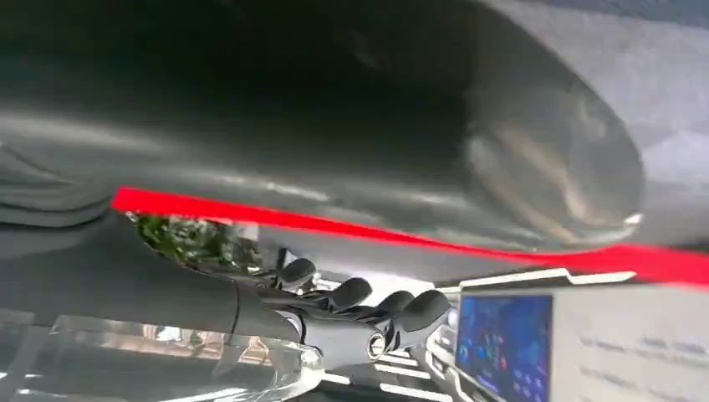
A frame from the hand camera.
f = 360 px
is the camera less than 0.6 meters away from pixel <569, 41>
nope
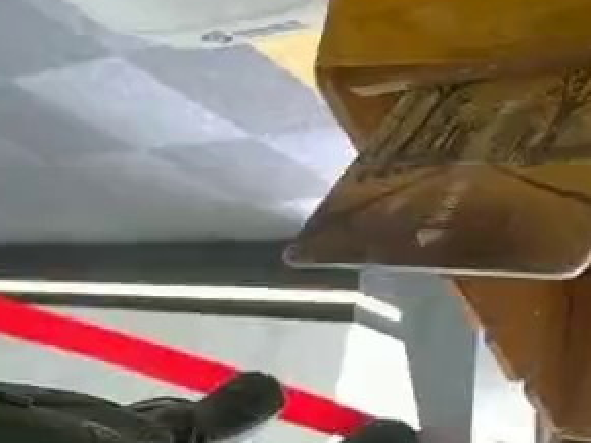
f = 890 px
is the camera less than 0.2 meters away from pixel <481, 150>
yep
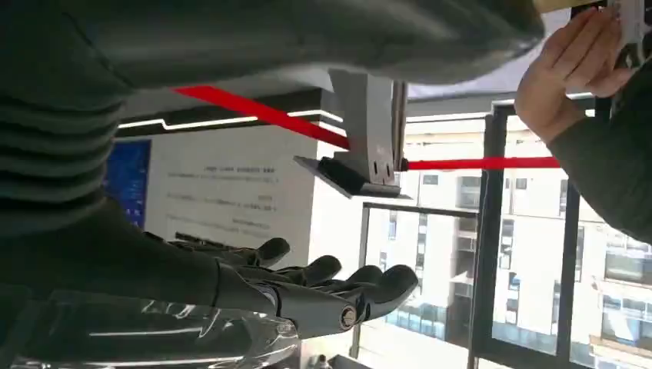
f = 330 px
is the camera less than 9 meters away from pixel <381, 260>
yep
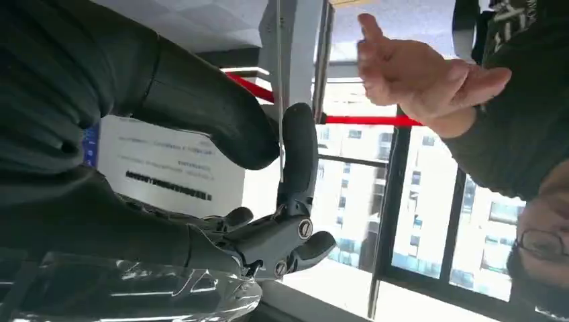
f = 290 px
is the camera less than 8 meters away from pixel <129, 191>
yep
